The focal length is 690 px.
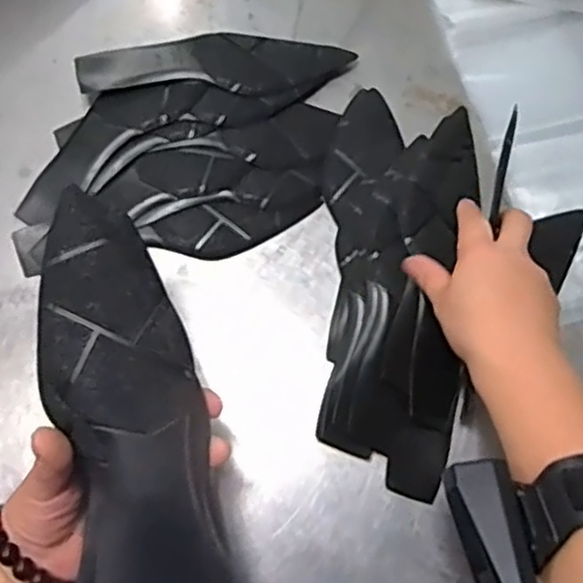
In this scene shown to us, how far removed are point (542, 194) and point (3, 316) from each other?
44.1cm

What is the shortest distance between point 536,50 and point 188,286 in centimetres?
37.1

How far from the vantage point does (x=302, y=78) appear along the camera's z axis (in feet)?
1.87

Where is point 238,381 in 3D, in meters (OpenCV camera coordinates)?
(-0.039, 0.063, 0.528)

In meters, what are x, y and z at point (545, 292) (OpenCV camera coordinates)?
(0.169, -0.002, 0.459)

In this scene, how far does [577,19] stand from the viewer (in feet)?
1.94

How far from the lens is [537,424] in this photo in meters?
0.40

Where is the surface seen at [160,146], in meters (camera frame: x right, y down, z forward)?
(-0.107, -0.122, 0.553)

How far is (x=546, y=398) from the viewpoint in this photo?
40.4cm

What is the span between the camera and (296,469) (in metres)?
0.51

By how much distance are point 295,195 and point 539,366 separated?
237 millimetres

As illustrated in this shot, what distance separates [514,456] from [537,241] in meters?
0.22

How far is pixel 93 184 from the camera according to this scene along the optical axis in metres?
0.56

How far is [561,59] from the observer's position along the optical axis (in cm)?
58.9

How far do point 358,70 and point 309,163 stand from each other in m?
0.11

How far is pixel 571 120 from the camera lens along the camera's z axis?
1.897 feet

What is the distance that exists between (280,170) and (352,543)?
0.926 ft

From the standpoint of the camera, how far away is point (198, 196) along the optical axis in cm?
54.7
